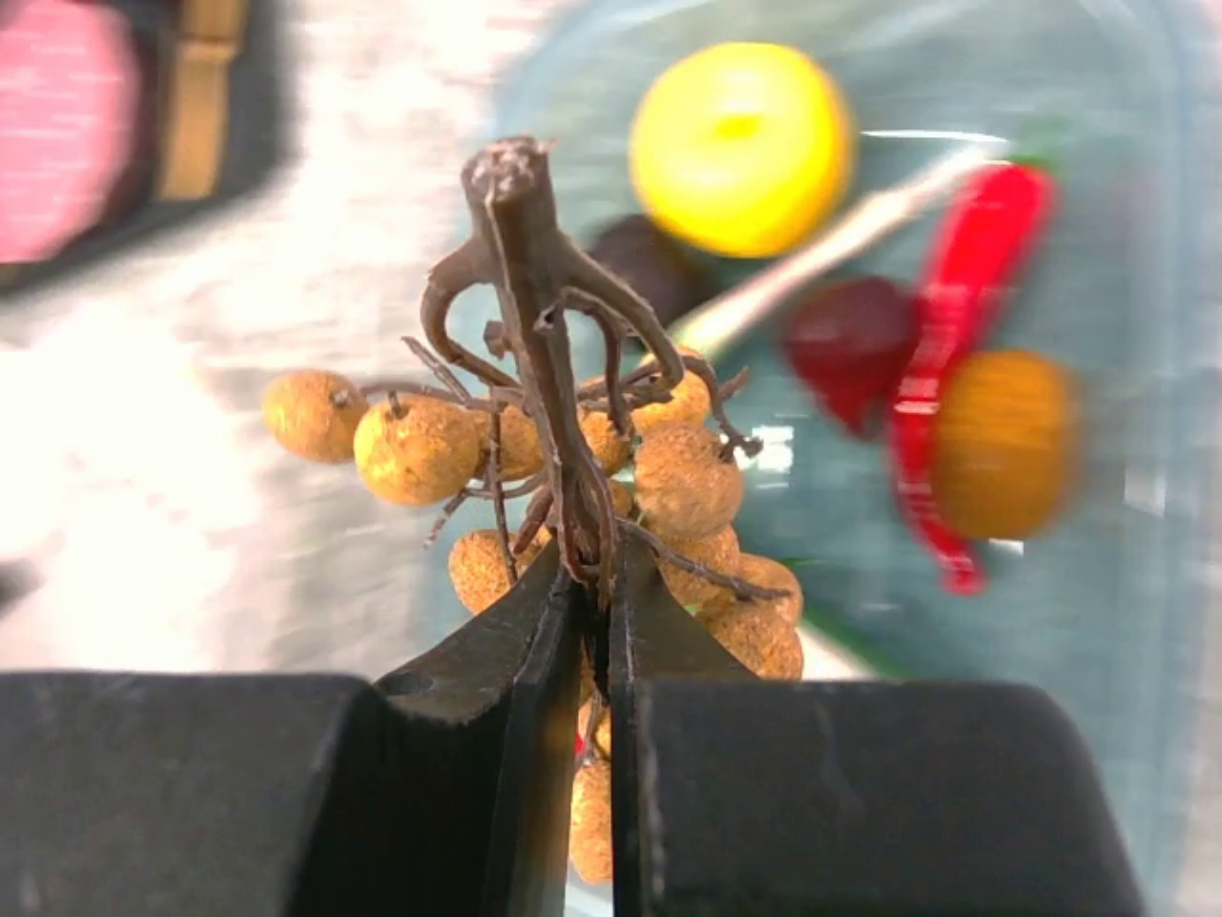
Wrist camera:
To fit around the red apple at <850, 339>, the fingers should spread 4.5cm.
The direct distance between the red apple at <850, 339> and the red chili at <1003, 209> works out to 7.5cm.
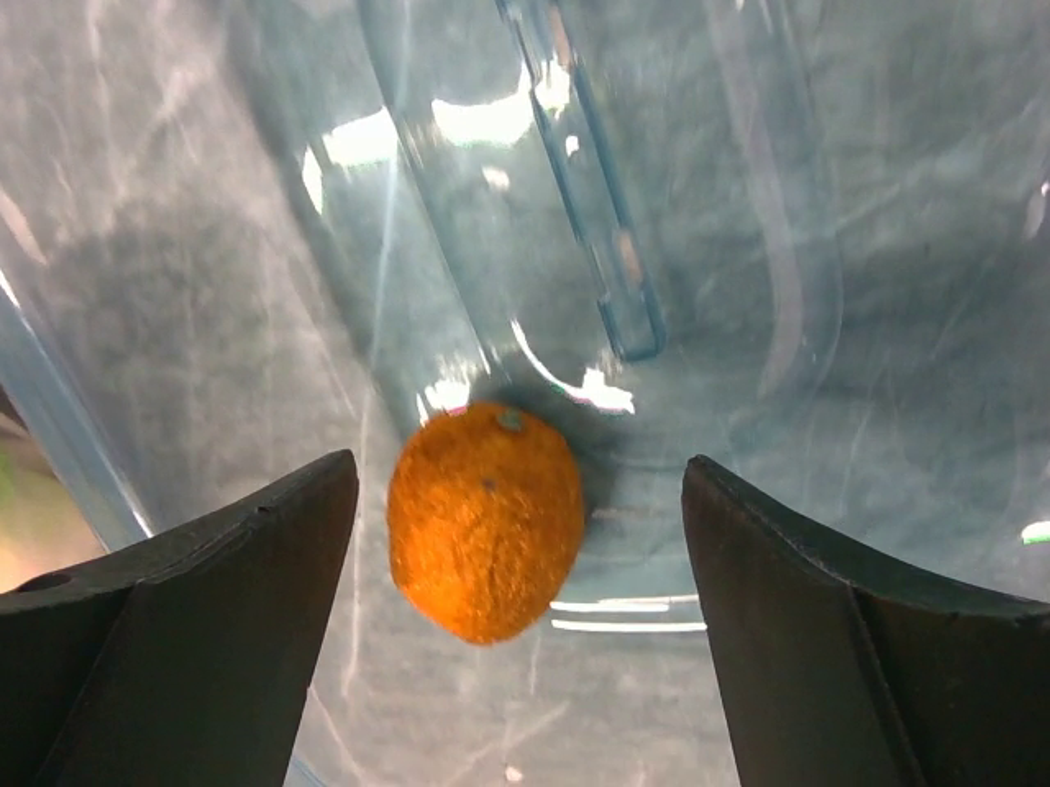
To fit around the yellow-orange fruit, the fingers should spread 5.4cm.
